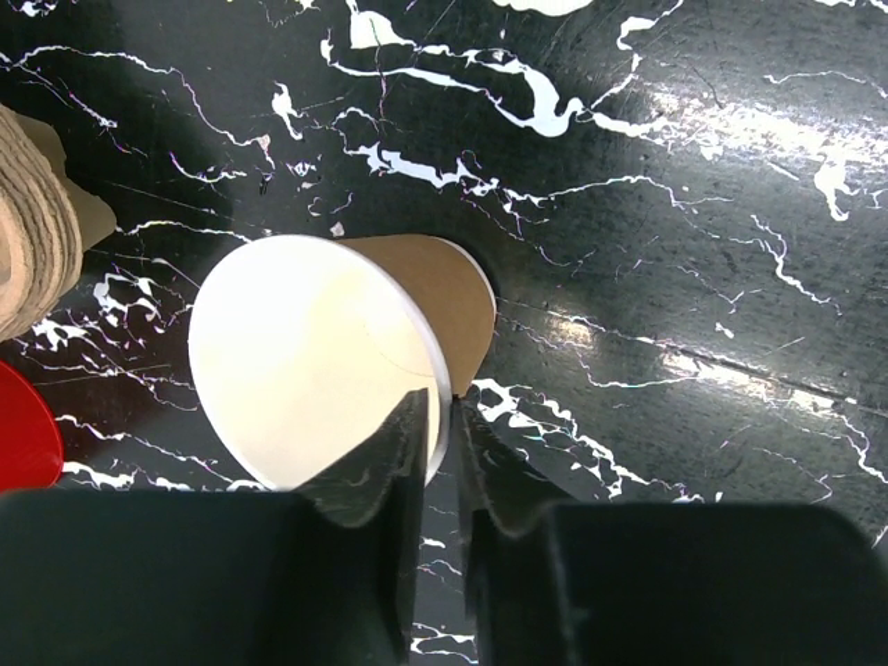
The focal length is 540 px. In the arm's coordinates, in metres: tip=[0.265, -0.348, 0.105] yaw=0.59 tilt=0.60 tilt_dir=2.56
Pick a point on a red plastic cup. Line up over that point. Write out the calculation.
Red plastic cup: pixel (29, 430)
Where the gripper would land: (439, 408)
Gap right in the picture ≈ -0.280 m
Gap up in the picture ≈ -0.093 m
Picture right, in the arm's axes = (cos(yaw), sin(yaw)) = (cos(0.59), sin(0.59)) = (0.831, 0.556)
Picture up, in the arm's axes = (-sin(yaw), cos(yaw)) = (-0.556, 0.831)
Move = gap right · picture right + gap up · picture up = -0.280 · (0.831, 0.556) + (-0.093) · (-0.556, 0.831) = (-0.181, -0.233) m
Goal = tip + move = (0.265, -0.348) + (-0.181, -0.233) = (0.084, -0.581) m
Length of the move = √((-0.181)² + (-0.233)²) = 0.295 m
Lined up already (within 0.02 m)? 0.295 ≥ 0.02, so no
